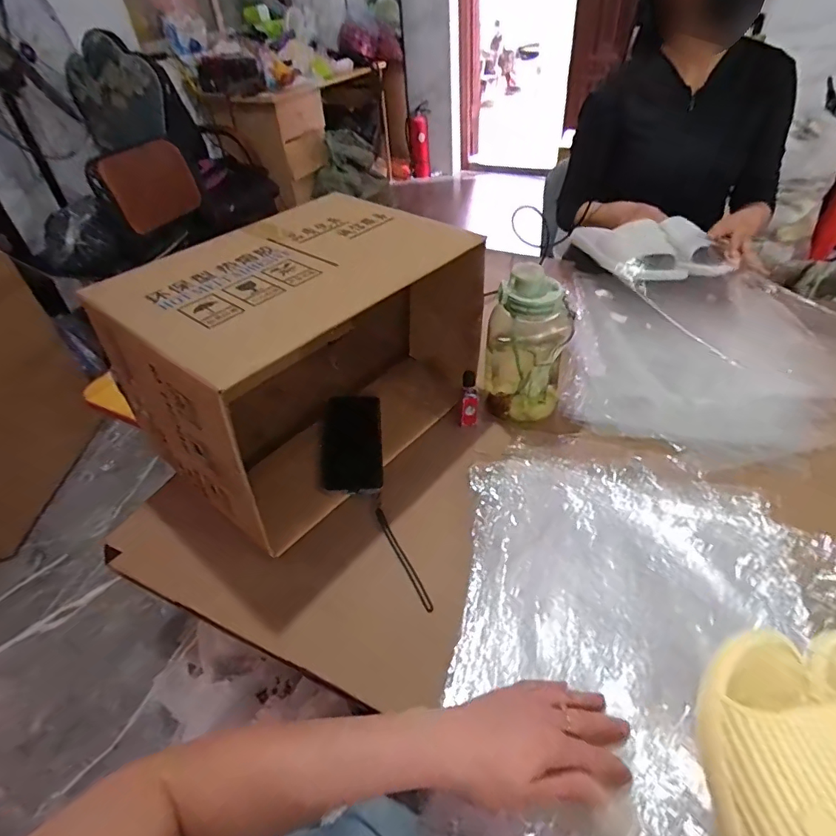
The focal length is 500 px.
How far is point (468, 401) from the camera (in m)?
0.69
